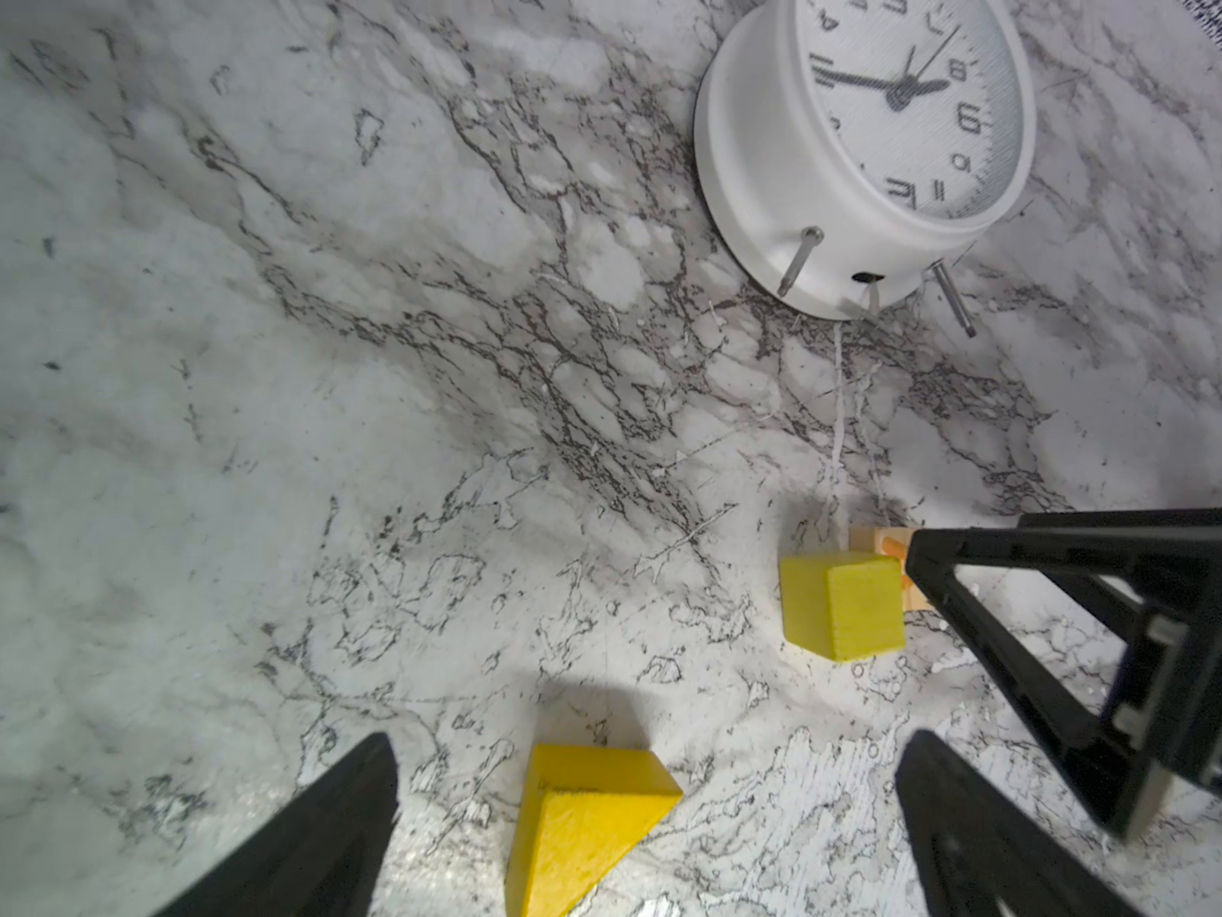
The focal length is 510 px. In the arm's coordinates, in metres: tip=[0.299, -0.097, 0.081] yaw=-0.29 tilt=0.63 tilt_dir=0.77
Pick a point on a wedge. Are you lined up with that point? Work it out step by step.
Wedge: at (580, 818)
Going straight down, the gripper lands at: (559, 656)
Offset right in the picture ≈ 0.001 m
Offset up in the picture ≈ -0.033 m
Picture right, in the arm's axes = (cos(yaw), sin(yaw)) = (cos(-0.29), sin(-0.29)) = (0.958, -0.286)
Picture up, in the arm's axes = (-sin(yaw), cos(yaw)) = (0.286, 0.958)
Move = offset right · picture right + offset up · picture up = 0.001 · (0.958, -0.286) + (-0.033) · (0.286, 0.958) = (-0.008, -0.032) m
New position = tip + move = (0.299, -0.097) + (-0.008, -0.032) = (0.291, -0.129) m
Distance to move = √((-0.008)² + (-0.032)²) = 0.033 m
Lined up (within 0.02 m)? 0.033 ≥ 0.02, so no
